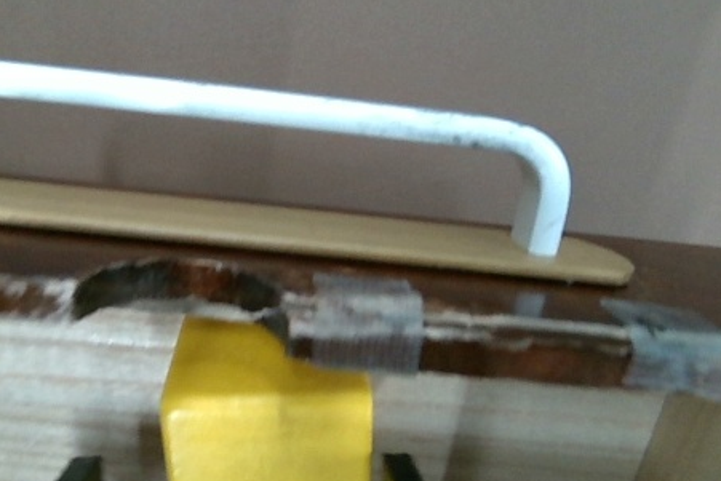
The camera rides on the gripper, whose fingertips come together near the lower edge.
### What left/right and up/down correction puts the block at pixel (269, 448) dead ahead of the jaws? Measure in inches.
0.3 in to the right; 0.6 in up.

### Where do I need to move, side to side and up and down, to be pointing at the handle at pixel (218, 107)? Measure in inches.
0.1 in to the left; 3.7 in up.

